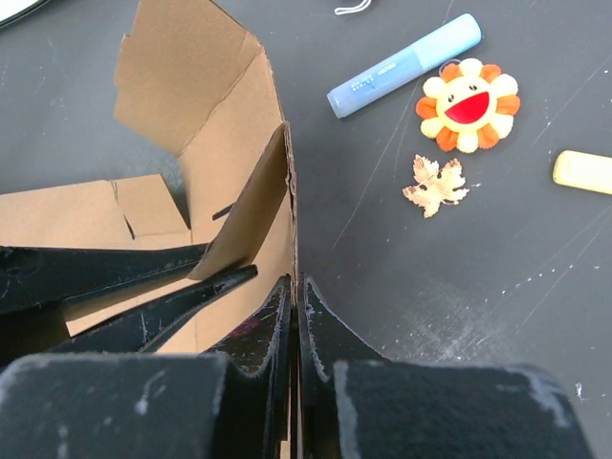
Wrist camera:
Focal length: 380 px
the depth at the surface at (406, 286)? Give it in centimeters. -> 28.7 cm, roughly.
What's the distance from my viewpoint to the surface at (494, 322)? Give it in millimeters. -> Close to 273 mm.
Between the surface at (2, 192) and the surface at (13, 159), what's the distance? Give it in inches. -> Estimated: 1.4 in.
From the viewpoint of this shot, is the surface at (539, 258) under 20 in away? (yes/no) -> yes
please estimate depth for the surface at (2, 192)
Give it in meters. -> I'd say 0.379 m.
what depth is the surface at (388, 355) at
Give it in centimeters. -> 28.9 cm or so.
